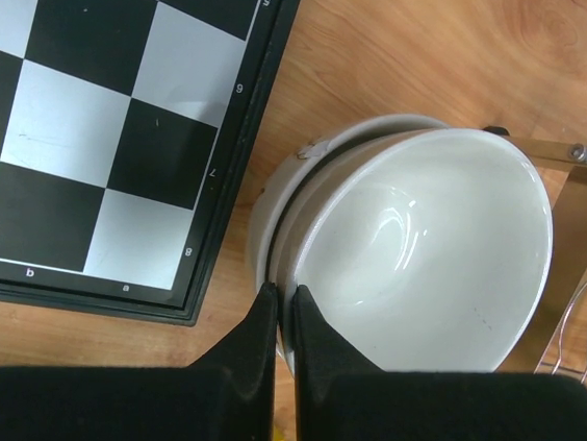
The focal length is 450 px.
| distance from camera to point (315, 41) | 21.2 centimeters |
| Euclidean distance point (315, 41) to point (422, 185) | 8.5 centimeters |
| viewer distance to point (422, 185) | 18.5 centimeters |
